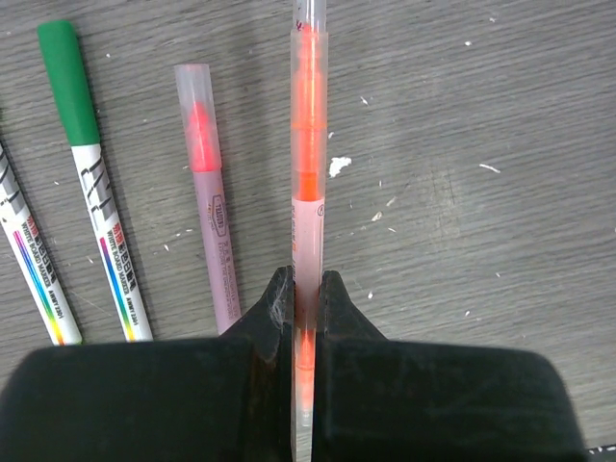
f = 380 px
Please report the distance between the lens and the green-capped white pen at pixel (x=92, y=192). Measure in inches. About 5.8 in.
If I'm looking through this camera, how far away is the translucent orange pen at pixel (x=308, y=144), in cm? It's 10.4 cm away.
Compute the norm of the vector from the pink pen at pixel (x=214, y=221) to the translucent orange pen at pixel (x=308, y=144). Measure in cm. approx 6.4 cm
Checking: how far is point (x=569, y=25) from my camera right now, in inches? 5.7 in or so.
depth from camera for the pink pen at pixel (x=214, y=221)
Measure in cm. I'd say 15.2 cm.
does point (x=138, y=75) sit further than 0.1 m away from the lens Yep
